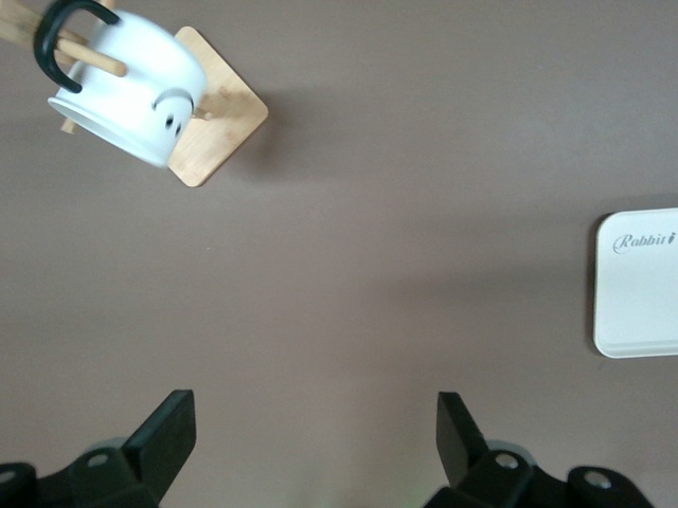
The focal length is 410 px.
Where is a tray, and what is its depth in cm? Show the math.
Pixel: (636, 286)
Edge pixels: (633, 211), (633, 358)
Apparent span = 358 - 211 = 147 px
Actual span ≈ 22.3 cm
Distance from the camera = focal length · actual span / apparent span = 410 · 22.3 / 147 = 62.2 cm
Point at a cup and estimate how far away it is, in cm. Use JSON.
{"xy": [132, 100], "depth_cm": 29.7}
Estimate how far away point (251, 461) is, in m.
0.67
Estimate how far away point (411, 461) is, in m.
0.66
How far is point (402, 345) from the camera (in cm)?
63.1
